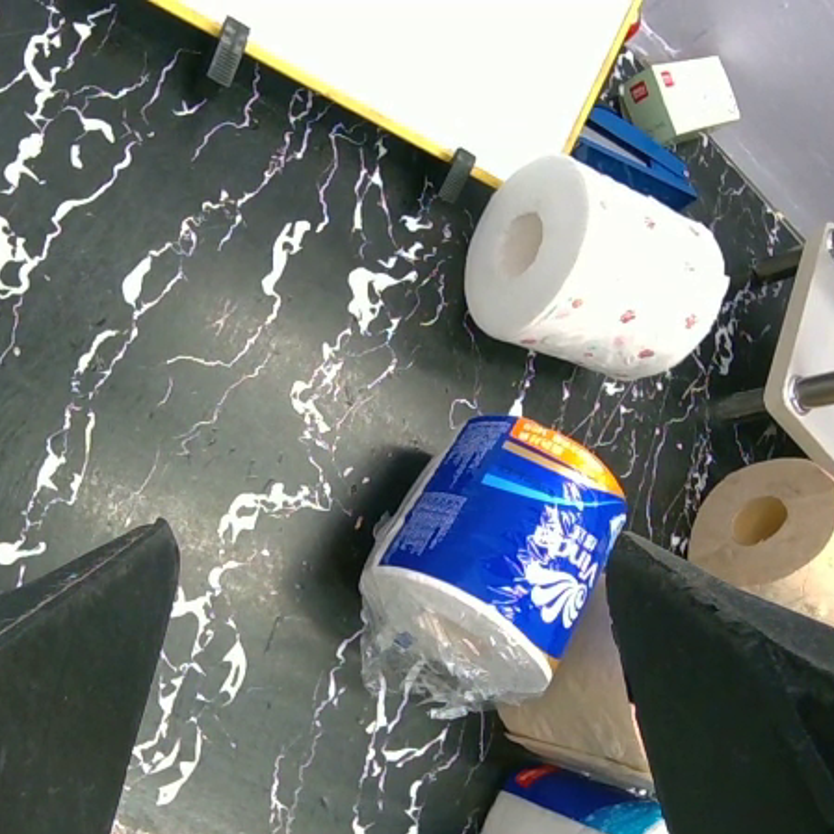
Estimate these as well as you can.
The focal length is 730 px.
Operator: Would cropping away the left half of this picture keep the white roll at pixel [587, 273] in view?
Robot: Yes.
Operator: Were the tan roll at pixel [782, 534] exchanged with an item placed at the very middle of the picture, in which direction, right or left, would the item be carried?
Robot: Right.
Operator: If the photo is cropped starting at the upper edge, would the white roll at pixel [587, 273] be removed before the tan roll at pixel [782, 534]?
Robot: Yes.
Operator: For a viewer looking at a mirror reflection of this photo, which item sits on the left-hand side, the tan roll at pixel [782, 534] or the white roll at pixel [587, 273]?
Robot: The tan roll.
Operator: Sorting the white roll at pixel [587, 273] and the tan roll at pixel [782, 534] by pixel row counted from the top, largest first, which ends up first in the list: the tan roll at pixel [782, 534] or the white roll at pixel [587, 273]?
Robot: The tan roll.
